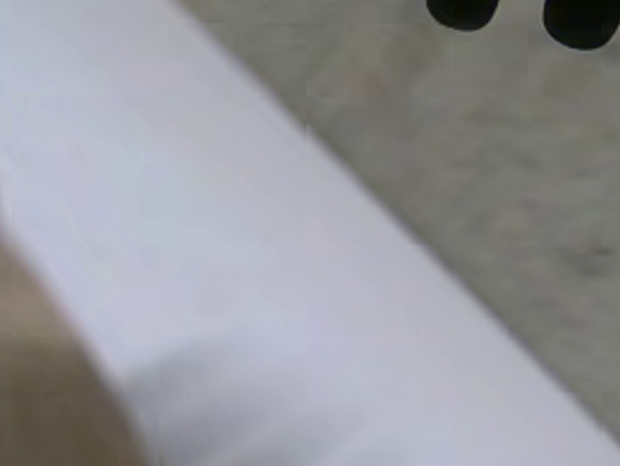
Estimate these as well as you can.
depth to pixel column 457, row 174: 24 inches
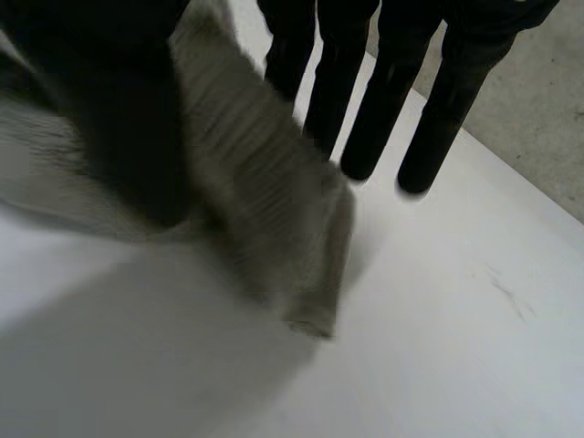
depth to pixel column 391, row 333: 7 inches
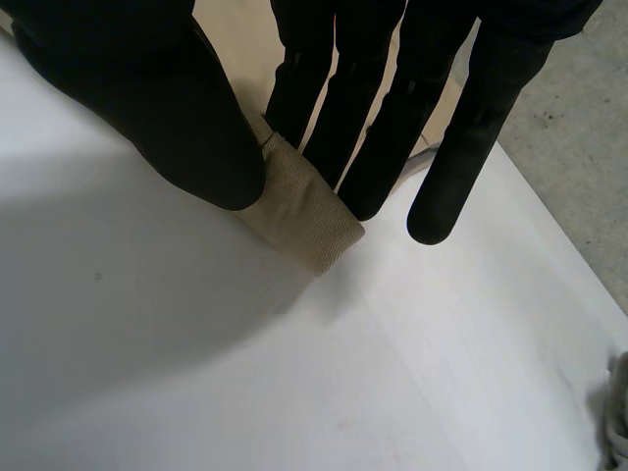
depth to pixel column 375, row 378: 6 inches
